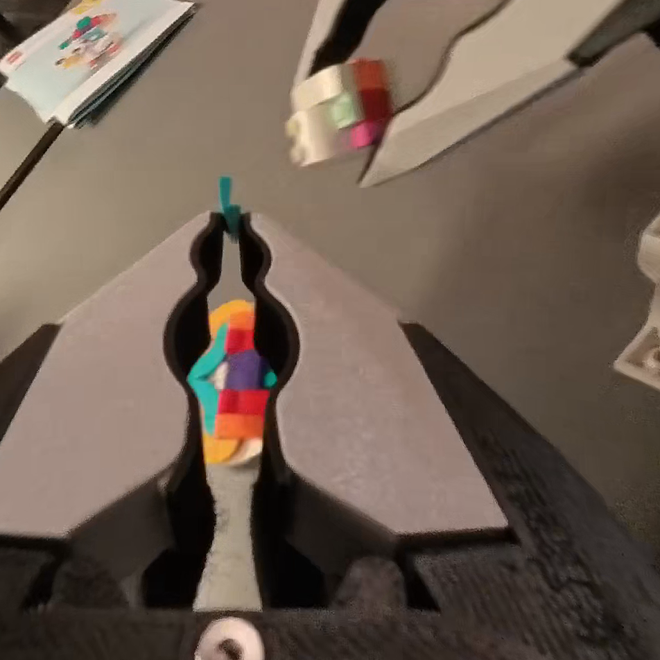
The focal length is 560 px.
point (x=457, y=327) range from camera: 196mm
dist point (x=91, y=469) to the booklet located at (x=96, y=53): 416mm
the booklet located at (x=96, y=53) distance from viewpoint: 383mm
